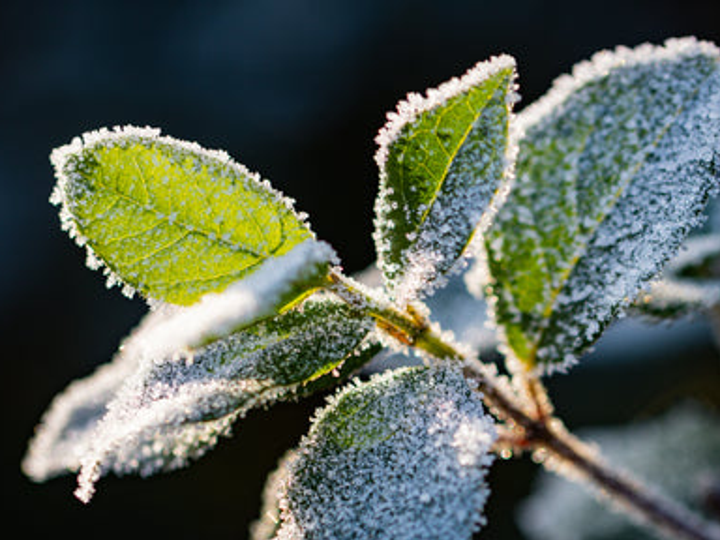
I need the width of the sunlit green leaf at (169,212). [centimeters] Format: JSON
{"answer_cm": 1.2}
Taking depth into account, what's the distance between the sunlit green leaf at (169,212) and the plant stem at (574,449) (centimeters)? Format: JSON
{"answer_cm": 4.5}
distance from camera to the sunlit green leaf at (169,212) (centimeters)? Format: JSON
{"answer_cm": 9.4}
